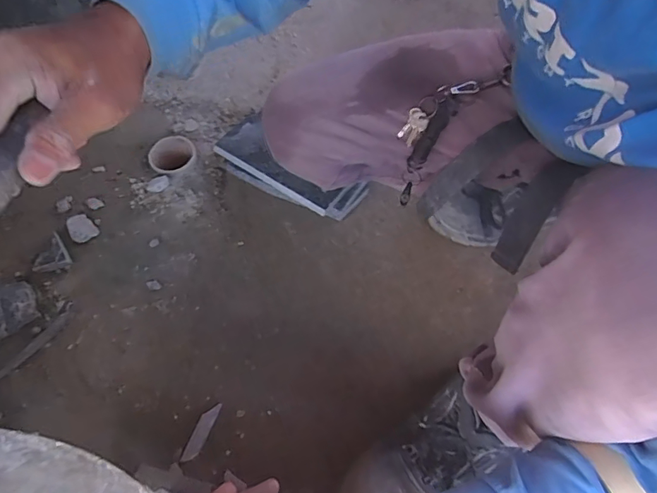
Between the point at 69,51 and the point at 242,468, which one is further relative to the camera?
the point at 242,468

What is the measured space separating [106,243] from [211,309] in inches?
8.63

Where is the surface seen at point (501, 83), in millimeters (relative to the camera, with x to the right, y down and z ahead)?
(192, -181, 498)

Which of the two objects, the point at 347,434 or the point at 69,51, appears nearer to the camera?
the point at 69,51

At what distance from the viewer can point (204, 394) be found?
618 mm

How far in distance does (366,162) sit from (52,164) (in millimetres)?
387

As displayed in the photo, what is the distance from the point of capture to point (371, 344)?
673mm

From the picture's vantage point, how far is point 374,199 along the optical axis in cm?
81.1

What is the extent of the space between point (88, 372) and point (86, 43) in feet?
1.641

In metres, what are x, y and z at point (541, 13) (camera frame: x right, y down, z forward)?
(0.131, -0.143, 0.277)

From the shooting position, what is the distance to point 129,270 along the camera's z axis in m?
0.715

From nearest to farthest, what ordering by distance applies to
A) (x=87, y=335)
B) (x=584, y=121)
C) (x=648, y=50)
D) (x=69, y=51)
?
(x=648, y=50) < (x=69, y=51) < (x=584, y=121) < (x=87, y=335)

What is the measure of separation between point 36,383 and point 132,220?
28.3cm

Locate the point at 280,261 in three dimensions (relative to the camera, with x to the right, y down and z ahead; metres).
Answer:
(-0.079, 0.025, 0.738)

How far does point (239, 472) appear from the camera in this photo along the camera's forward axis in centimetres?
56.2

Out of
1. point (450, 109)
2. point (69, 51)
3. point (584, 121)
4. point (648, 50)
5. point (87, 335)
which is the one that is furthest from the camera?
point (87, 335)

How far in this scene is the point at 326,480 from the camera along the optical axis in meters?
0.546

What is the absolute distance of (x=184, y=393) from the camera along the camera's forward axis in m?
0.619

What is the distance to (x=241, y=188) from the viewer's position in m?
0.816

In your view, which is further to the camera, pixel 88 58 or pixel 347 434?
pixel 347 434

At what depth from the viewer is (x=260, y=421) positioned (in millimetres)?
603

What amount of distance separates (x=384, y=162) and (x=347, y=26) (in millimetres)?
640

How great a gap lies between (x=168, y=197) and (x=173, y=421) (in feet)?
1.236
